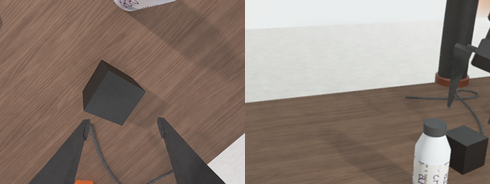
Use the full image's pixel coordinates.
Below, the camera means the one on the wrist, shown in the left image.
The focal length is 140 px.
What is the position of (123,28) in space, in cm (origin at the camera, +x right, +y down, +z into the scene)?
(0.1, -8.0, 18.3)

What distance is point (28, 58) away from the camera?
0.170m

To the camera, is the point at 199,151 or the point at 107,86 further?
the point at 199,151

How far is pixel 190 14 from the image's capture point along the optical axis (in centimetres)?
19.8

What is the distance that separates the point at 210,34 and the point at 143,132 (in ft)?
0.643

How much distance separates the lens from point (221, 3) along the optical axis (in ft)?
0.667

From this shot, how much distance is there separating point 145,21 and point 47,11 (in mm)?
114

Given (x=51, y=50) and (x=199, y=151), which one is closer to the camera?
(x=51, y=50)

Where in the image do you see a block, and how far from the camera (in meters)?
(111, 94), 0.158 meters

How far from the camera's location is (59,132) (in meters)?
0.220

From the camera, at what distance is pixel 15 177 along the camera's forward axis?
0.760ft

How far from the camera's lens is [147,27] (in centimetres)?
19.0

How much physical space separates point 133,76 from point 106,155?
0.155m

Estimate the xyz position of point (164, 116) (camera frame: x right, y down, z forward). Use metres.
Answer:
(0.078, 0.045, 0.264)

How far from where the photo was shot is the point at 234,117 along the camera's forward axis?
1.064ft

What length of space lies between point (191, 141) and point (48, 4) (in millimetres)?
350

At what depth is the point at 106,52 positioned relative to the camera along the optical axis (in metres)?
0.189

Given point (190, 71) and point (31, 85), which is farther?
point (190, 71)
